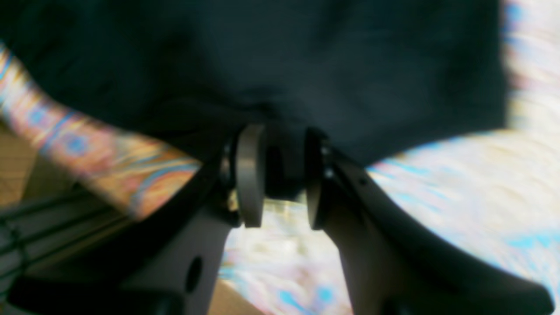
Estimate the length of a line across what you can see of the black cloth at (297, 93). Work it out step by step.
Real span ≈ 34.8 cm
Endpoints: (48, 93), (505, 93)
Apparent span = 505 − 48 = 457 px
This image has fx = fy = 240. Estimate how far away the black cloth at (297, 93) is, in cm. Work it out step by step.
Distance from the camera = focal length × real span / apparent span = 240 × 34.8 / 457 = 18.3 cm
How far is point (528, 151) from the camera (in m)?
0.170
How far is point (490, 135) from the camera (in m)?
0.171
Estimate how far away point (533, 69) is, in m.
0.166
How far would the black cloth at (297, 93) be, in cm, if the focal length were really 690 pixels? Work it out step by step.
Distance from the camera = focal length × real span / apparent span = 690 × 34.8 / 457 = 52.5 cm
